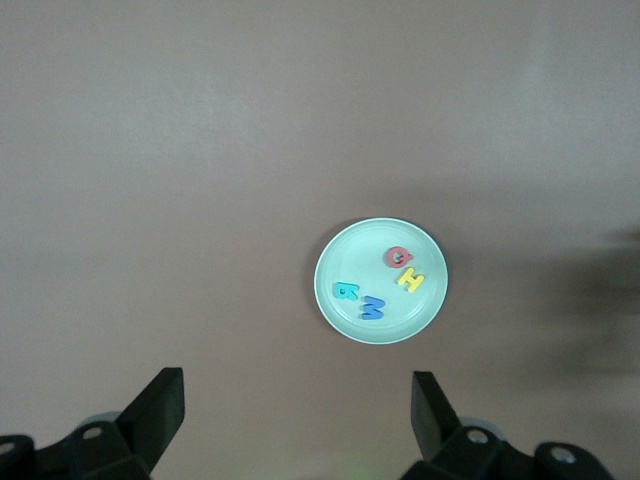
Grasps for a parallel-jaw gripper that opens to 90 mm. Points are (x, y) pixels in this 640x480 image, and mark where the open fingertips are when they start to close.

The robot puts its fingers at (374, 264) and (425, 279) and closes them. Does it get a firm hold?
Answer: No

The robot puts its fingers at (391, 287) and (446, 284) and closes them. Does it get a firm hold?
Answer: Yes

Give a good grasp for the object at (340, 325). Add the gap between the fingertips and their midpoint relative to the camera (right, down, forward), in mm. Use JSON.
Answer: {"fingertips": [[392, 247], [408, 296]], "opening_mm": 85, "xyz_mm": [120, 43, 602]}

